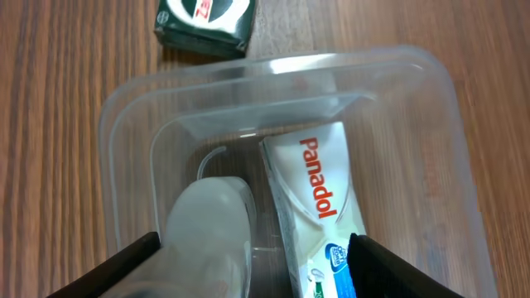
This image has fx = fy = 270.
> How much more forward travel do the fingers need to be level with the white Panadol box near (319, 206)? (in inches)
2.3 in.
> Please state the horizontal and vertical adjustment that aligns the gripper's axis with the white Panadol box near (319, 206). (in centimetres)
Right: 3.3 cm, down: 2.6 cm.
